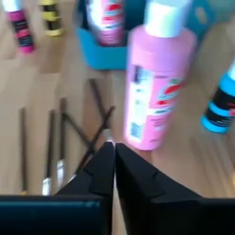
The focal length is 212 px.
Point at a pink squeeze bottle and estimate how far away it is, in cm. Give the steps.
Location: (155, 78)
Edge pixels: (127, 73), (185, 76)
Size in the image = √((185 - 127)² + (76 - 73)²) = 58 px
Physical size ≈ 4.8 cm
Distance = focal length × physical size / size in the image = 212 × 4.8 / 58 = 17.5 cm
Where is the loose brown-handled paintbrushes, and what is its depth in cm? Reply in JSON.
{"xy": [50, 143], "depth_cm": 26.6}
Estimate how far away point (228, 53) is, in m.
0.365
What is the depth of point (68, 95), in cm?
32.3
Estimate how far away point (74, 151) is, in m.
0.260
